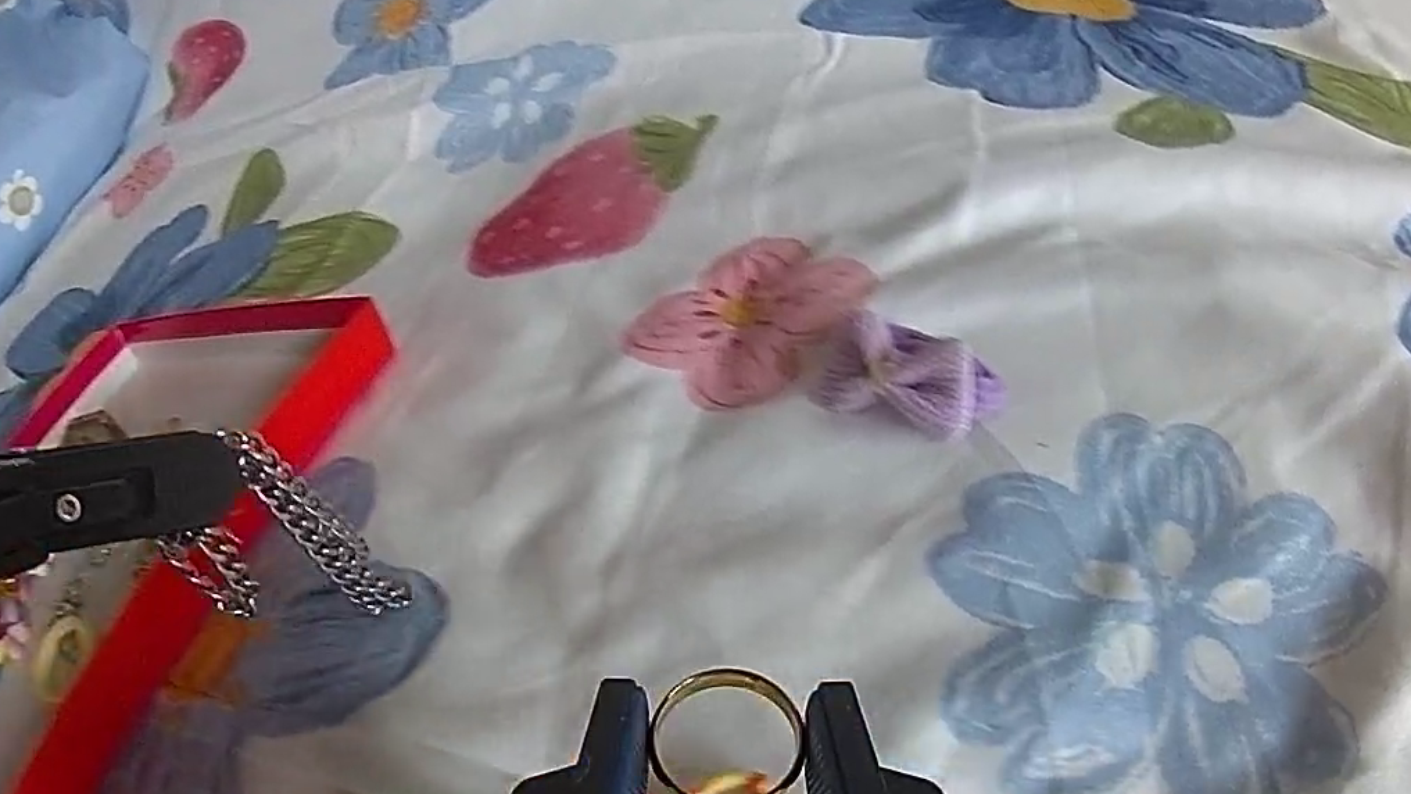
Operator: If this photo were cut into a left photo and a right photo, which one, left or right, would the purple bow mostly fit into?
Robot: right
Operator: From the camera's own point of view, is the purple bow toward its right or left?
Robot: right
